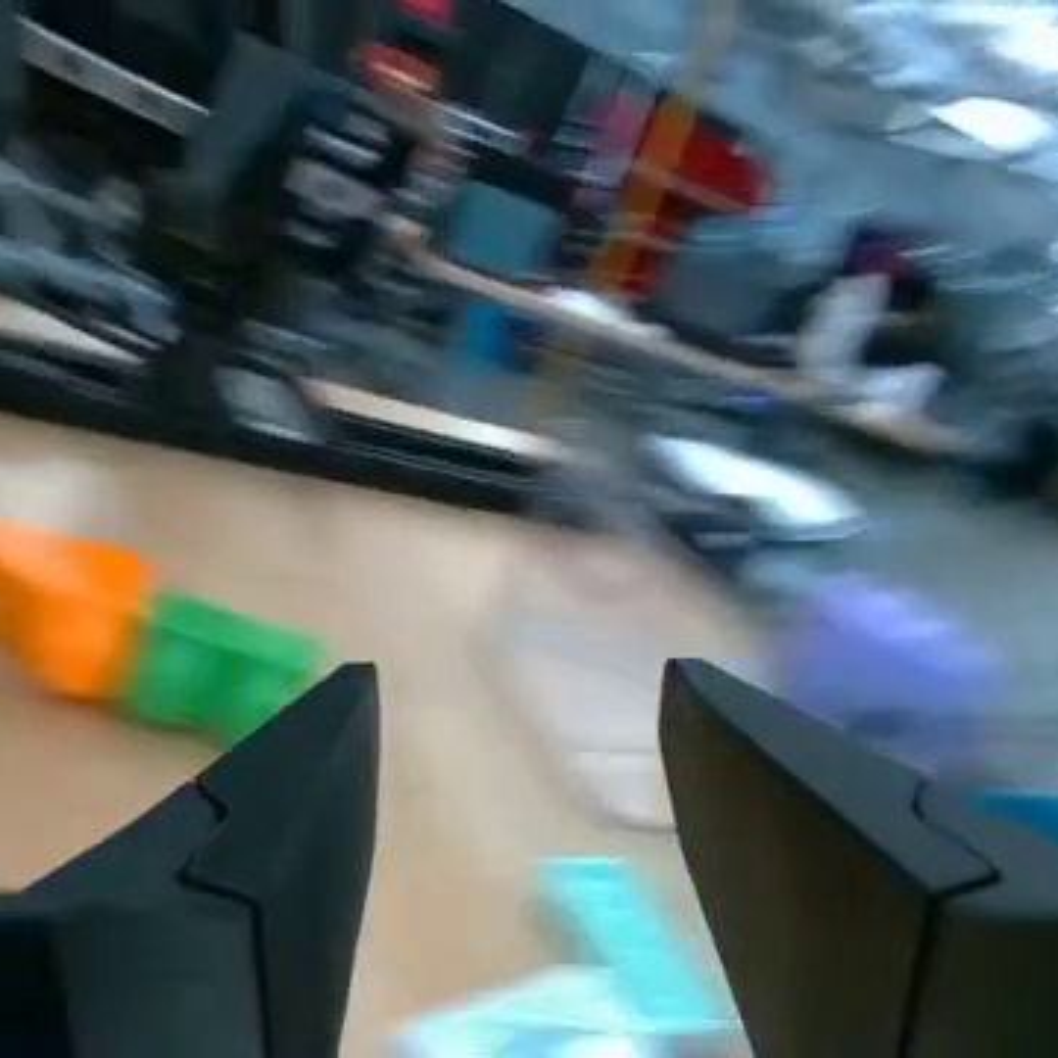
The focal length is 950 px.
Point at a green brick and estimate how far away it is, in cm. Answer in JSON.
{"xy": [227, 665], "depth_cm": 32.2}
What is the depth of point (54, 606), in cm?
31.4
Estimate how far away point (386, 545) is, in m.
0.523
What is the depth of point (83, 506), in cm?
43.5
